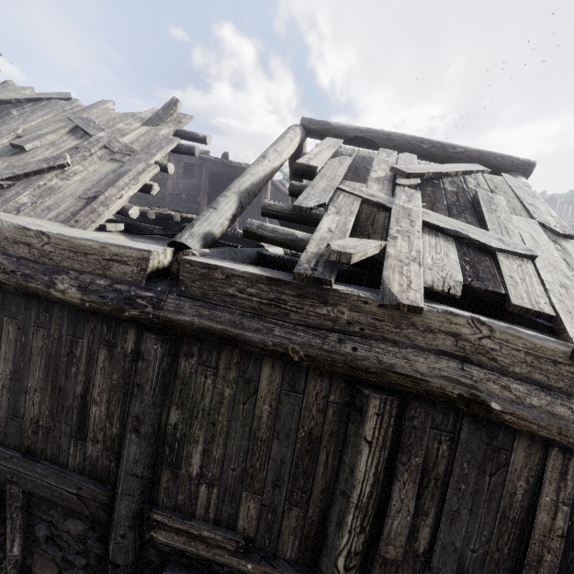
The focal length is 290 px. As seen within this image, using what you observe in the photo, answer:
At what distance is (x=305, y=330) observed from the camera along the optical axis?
2828 mm

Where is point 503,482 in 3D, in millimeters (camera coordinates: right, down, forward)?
(1944, 1753, 2628)

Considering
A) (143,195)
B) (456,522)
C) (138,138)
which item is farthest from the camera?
(143,195)

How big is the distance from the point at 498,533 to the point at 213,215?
456 centimetres

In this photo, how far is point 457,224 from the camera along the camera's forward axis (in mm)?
3638

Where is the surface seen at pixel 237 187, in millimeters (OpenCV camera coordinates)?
(-775, -1554, 4603)

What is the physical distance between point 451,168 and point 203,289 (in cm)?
497

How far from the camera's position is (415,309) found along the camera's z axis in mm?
2555

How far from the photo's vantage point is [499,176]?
5570 mm

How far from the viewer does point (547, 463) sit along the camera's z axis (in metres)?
2.50

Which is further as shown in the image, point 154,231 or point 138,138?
point 138,138

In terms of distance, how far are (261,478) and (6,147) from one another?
310 inches

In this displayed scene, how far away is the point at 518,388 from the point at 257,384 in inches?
91.4

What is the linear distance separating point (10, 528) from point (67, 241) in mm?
3877

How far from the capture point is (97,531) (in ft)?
11.9

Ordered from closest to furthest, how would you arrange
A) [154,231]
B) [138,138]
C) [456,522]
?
[456,522] → [154,231] → [138,138]

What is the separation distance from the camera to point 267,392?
3007mm

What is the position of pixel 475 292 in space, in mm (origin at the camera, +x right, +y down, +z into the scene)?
(1896, 55, 2950)

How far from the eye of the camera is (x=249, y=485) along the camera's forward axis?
10.4ft

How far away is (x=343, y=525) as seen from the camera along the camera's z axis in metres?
2.86

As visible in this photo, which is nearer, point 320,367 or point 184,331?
point 320,367

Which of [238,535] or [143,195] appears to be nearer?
[238,535]

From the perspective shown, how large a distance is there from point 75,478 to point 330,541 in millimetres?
3073
